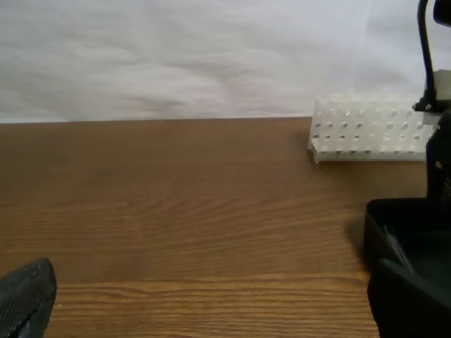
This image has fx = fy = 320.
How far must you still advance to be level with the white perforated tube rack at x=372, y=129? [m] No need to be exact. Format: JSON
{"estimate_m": 0.37}
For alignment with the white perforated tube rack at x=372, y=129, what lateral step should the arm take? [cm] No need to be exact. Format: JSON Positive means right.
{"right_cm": 22}
